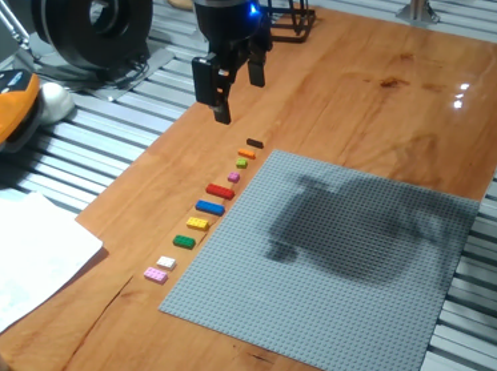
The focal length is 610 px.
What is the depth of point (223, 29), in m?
0.714
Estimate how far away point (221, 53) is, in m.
0.736
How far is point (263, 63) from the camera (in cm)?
83.3
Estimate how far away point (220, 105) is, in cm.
77.4
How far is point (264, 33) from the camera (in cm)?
81.2
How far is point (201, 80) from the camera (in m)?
0.736
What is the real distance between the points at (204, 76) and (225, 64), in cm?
3.4
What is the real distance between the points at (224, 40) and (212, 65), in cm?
3.4
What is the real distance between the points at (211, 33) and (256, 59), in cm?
11.5
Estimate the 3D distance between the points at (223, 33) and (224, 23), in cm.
1.4
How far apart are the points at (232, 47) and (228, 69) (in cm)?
2.9
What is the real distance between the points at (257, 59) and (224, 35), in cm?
11.3
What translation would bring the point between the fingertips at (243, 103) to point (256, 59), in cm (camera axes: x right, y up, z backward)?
1.9, 5.9, 0.5
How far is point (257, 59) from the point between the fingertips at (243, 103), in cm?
6.2
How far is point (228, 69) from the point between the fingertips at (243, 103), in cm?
7.6
